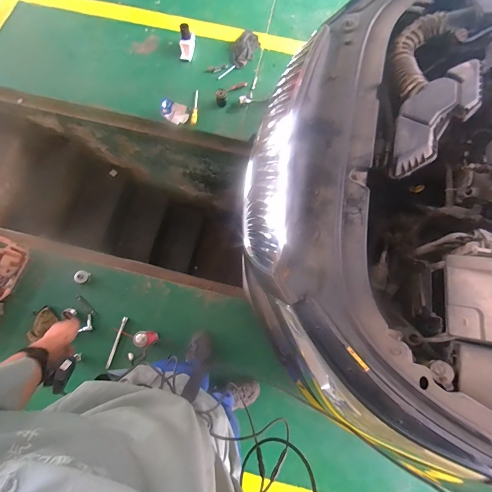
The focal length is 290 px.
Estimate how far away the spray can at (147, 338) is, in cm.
134.6
